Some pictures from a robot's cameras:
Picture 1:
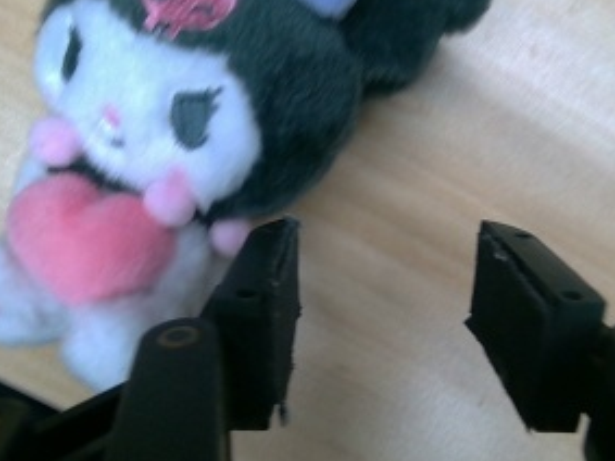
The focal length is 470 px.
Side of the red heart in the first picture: left.
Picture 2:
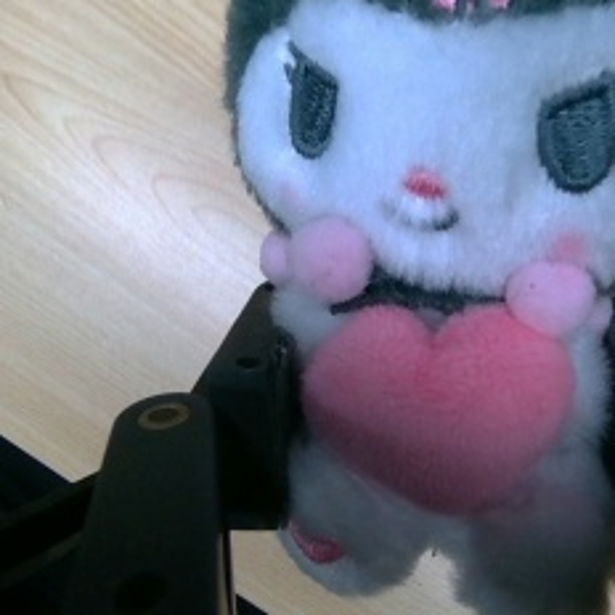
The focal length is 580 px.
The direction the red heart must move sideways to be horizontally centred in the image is left.
